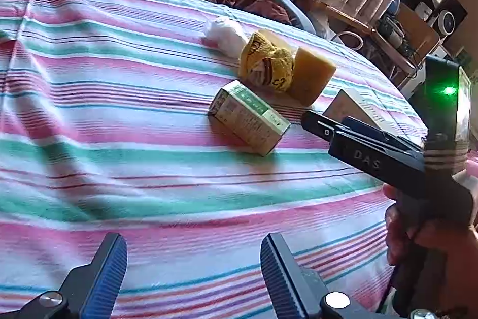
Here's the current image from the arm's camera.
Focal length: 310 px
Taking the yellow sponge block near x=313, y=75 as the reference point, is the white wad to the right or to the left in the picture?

left

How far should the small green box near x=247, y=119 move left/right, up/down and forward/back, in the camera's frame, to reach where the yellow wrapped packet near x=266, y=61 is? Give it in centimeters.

right: 3.7 cm, up: 7.6 cm and forward: 6.8 cm

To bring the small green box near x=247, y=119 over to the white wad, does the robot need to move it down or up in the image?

up

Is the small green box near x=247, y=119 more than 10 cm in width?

no

